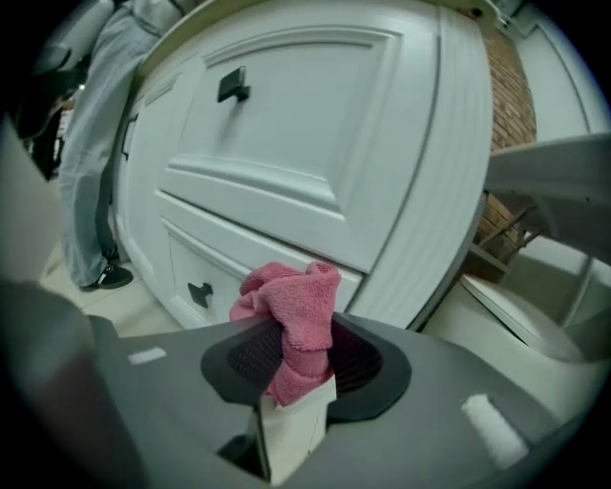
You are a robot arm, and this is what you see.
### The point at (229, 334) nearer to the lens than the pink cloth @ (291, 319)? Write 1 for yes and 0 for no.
1

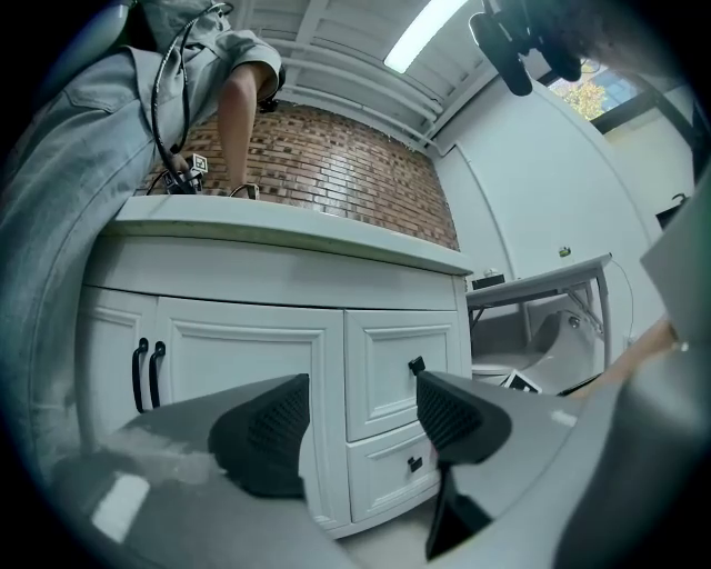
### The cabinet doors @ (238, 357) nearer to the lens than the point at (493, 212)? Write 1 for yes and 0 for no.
1

